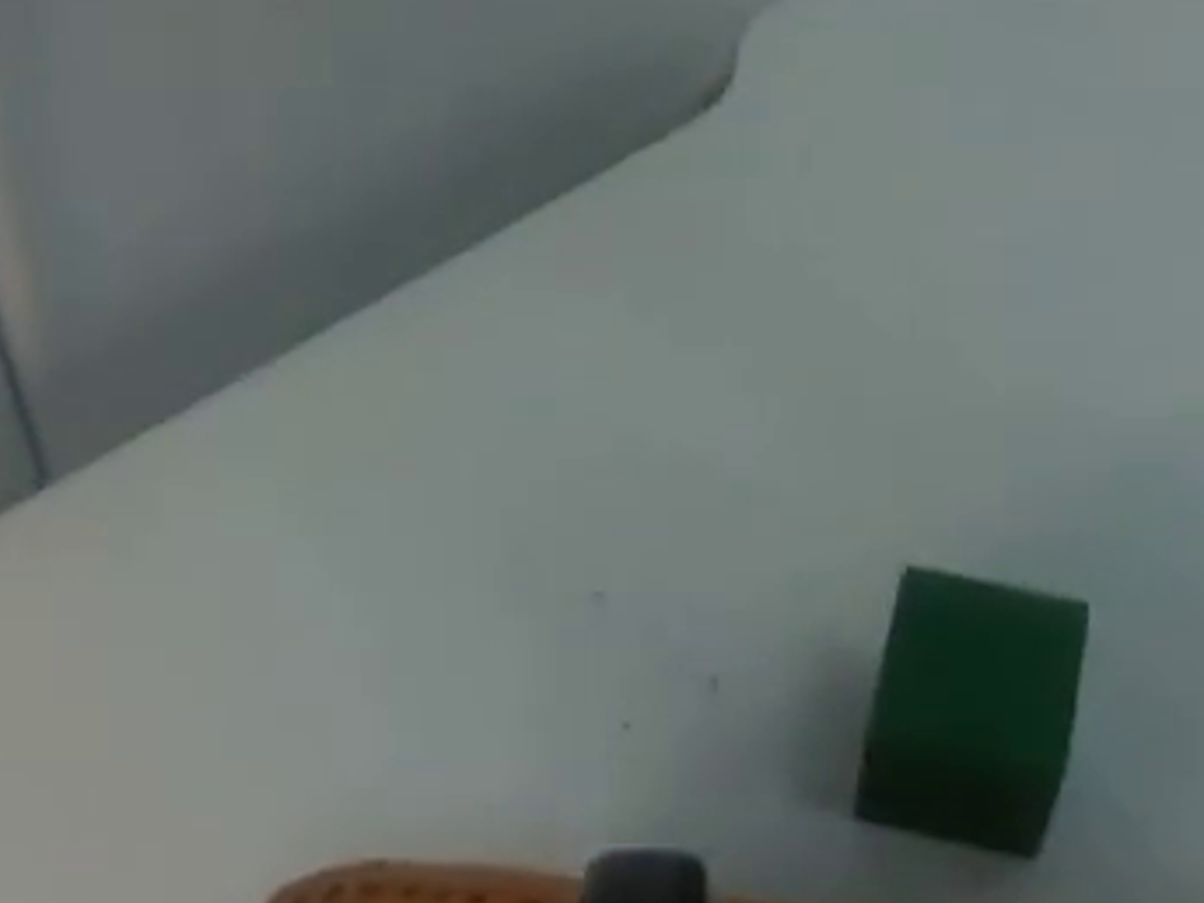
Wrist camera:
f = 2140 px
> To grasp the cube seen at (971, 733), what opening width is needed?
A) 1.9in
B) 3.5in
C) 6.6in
A) 1.9in
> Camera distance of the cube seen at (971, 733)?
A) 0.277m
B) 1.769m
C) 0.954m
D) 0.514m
D) 0.514m
